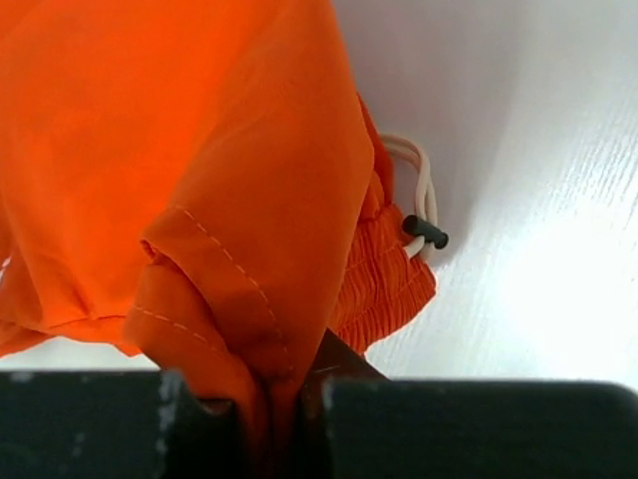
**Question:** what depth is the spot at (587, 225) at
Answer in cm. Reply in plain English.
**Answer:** The distance between the lens and the spot at (587, 225) is 28.6 centimetres.

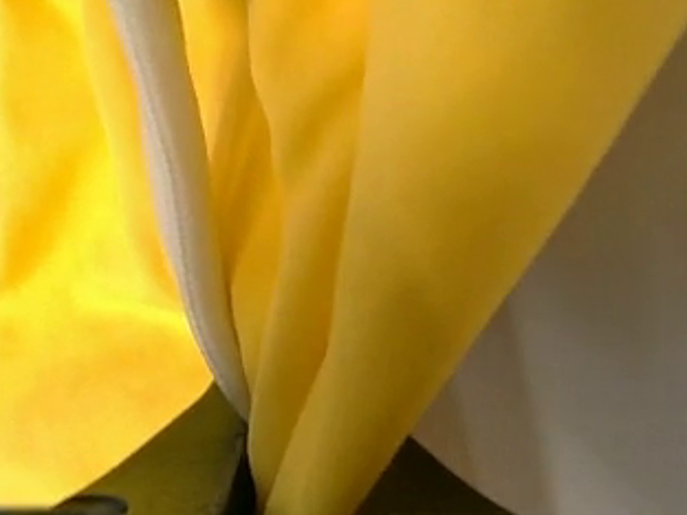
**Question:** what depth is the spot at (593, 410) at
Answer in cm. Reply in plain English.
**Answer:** The distance between the lens and the spot at (593, 410) is 15.7 centimetres.

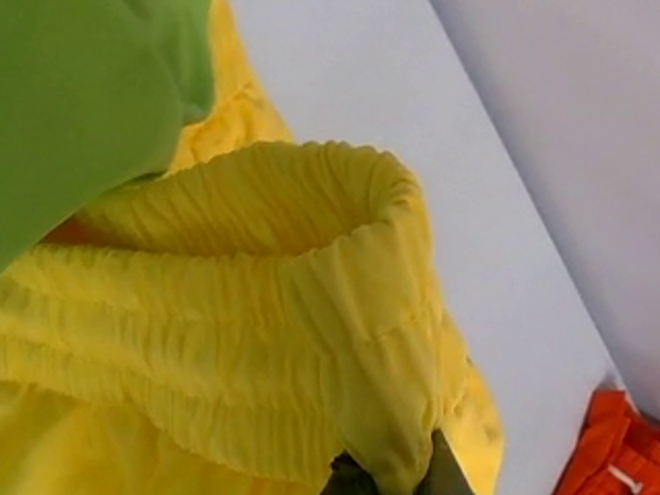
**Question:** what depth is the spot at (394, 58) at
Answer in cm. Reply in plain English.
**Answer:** The distance between the lens and the spot at (394, 58) is 44.3 centimetres.

